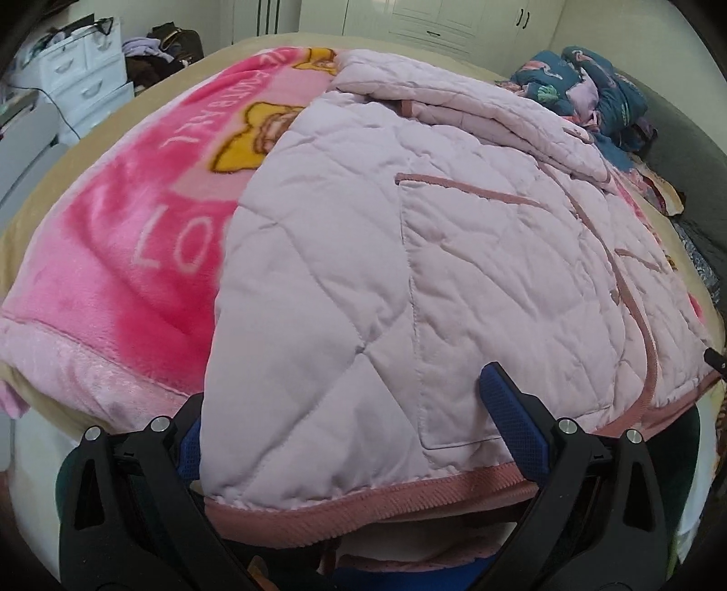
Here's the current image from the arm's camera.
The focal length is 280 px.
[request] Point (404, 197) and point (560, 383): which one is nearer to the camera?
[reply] Point (560, 383)
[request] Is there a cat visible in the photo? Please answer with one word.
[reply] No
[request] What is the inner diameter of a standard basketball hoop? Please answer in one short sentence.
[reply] A standard basketball hoop has an inner diameter of about 46 centimetres (18 inches).
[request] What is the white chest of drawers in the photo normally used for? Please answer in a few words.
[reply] Storing clothes and belongings.
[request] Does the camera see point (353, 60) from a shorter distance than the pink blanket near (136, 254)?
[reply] No
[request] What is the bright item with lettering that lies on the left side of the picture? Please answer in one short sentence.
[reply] It is a pink blanket with yellow cartoon figures on it.
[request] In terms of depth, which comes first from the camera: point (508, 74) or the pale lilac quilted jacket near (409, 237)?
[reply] The pale lilac quilted jacket near (409, 237)
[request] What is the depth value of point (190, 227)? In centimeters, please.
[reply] 15.2 centimetres
